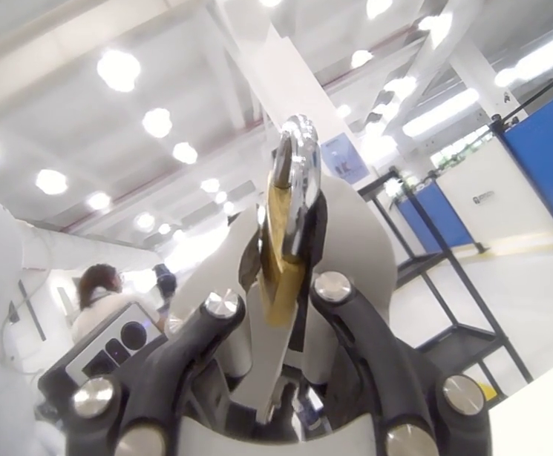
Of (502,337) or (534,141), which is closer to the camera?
(502,337)

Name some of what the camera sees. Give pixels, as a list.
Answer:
- silver shackle (298,154)

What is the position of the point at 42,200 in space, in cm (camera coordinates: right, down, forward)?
(-280.0, -33.0, 426.4)

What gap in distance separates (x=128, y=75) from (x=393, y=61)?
3.62 m

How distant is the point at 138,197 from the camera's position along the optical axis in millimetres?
5045

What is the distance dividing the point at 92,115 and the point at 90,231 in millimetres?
2462

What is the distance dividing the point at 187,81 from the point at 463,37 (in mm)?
4058

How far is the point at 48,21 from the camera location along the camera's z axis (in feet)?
8.04

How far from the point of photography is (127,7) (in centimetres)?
244.2

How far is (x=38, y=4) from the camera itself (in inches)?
97.11

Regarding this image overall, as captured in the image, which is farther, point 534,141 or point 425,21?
point 425,21

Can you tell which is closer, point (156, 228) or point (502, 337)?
point (502, 337)

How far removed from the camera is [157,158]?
466.6cm

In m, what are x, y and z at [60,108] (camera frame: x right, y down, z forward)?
(-1.959, -1.082, 3.183)

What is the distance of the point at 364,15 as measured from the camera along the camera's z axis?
12.857 ft

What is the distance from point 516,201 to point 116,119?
394.4 cm

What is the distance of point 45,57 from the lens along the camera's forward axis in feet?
8.02

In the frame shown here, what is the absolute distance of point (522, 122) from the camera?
8.249ft
